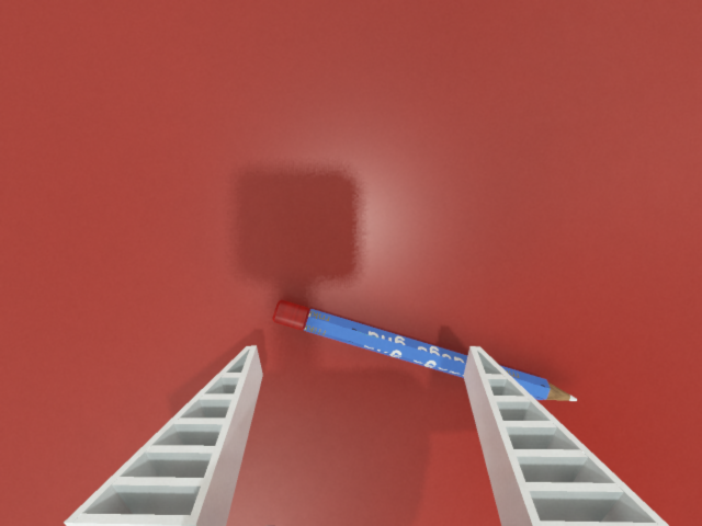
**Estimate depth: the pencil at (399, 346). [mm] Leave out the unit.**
148

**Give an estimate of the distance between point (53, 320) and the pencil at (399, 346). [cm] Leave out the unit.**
13.5

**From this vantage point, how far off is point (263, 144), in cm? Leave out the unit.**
14.7

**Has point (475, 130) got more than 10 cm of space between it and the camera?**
Yes.

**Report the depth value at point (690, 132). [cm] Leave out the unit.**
15.5

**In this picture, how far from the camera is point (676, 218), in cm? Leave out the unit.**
15.8

